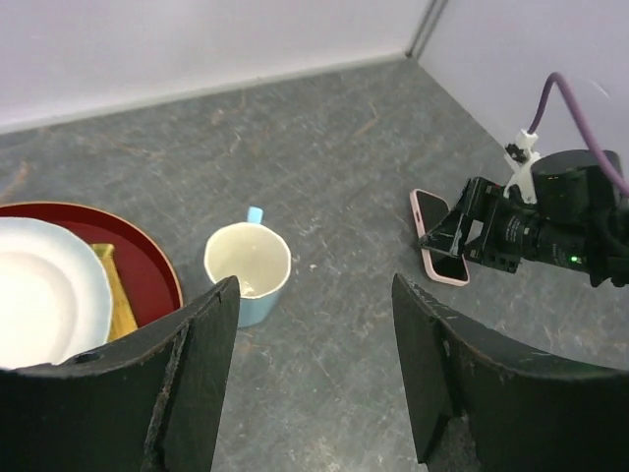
1. The glossy deep-red round plate @ column 147, row 274 sideways from the fingers: how far? Roughly is fine.
197mm to the left
2. State whether the white plate @ column 55, row 292 appears left or right of the gripper.
Left
3. Give me the range from the camera to the white plate @ column 55, row 292. Roughly is fine.
Around 357mm
